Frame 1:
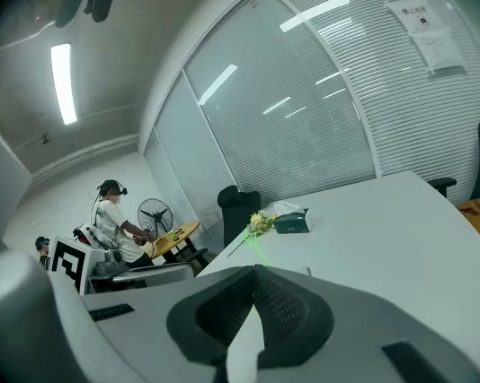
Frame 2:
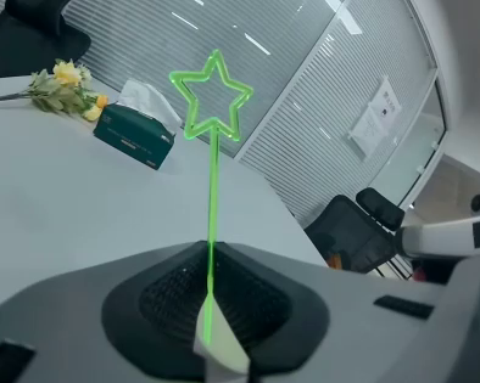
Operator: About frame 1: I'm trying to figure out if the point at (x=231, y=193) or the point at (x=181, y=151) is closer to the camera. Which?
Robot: The point at (x=231, y=193) is closer.
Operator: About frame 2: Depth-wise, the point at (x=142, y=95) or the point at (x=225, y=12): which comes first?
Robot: The point at (x=142, y=95) is nearer the lens.
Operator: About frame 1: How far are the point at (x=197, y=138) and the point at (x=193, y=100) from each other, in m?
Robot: About 0.39m, straight-line.
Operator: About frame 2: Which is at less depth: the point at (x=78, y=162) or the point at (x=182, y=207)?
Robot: The point at (x=78, y=162) is nearer the lens.
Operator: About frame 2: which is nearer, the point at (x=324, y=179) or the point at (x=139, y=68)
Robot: The closer one is the point at (x=139, y=68).
